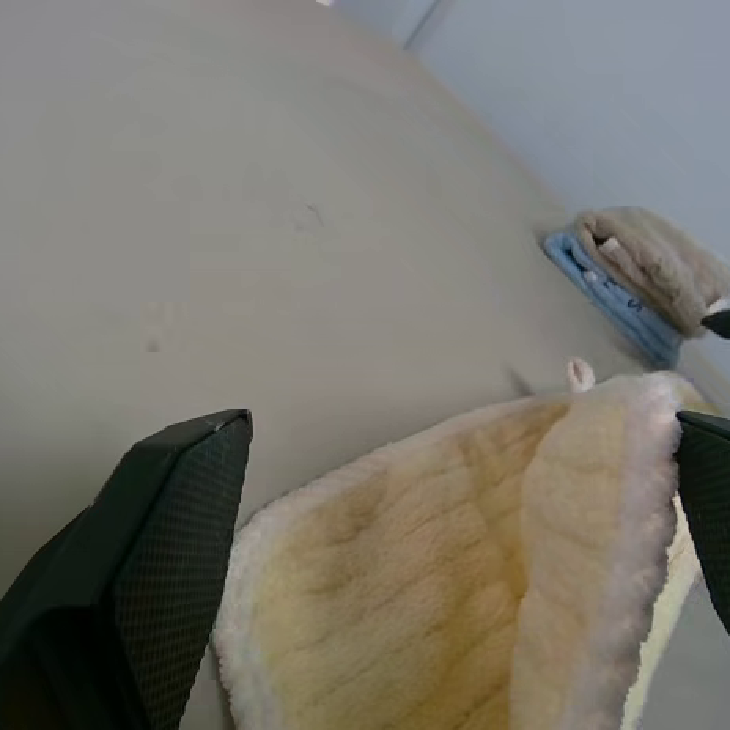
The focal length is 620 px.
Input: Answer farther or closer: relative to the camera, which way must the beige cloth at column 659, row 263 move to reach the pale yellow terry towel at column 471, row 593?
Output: closer
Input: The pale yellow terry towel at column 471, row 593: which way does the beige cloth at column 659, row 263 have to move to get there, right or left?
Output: left
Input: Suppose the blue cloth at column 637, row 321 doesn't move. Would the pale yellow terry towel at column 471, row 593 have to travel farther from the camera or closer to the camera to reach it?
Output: farther
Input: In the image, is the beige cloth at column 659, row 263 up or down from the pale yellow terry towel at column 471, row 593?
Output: up
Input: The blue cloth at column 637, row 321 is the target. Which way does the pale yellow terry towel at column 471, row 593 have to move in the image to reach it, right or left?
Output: right
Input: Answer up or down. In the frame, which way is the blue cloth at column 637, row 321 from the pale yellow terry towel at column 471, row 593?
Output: up
